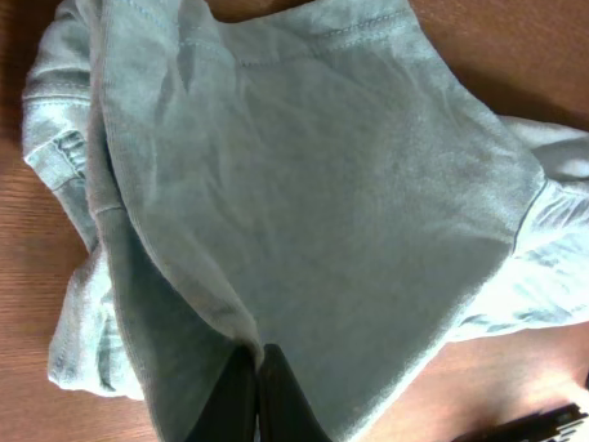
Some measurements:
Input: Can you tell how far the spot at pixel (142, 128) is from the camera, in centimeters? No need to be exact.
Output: 15
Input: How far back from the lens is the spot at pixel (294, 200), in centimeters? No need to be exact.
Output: 21
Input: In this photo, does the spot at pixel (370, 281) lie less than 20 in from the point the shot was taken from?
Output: Yes
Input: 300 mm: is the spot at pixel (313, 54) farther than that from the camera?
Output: No
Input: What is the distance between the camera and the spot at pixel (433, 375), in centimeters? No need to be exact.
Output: 40
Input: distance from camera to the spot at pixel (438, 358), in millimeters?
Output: 384
